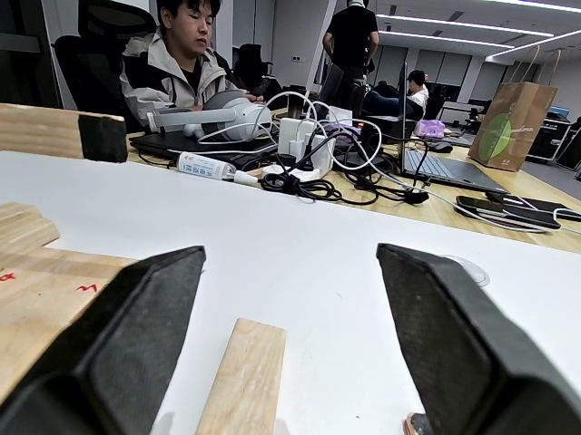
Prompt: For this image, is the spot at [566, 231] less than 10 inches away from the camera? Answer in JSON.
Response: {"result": false}

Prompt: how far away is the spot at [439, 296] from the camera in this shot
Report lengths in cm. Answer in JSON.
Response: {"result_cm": 6.3}

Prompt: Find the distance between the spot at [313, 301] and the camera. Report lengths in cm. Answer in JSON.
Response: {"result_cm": 23.8}

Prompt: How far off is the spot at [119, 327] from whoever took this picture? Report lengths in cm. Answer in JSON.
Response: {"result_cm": 5.5}

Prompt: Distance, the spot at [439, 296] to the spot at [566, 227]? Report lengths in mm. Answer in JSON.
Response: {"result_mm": 653}

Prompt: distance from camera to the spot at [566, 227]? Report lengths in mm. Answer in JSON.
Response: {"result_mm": 506}

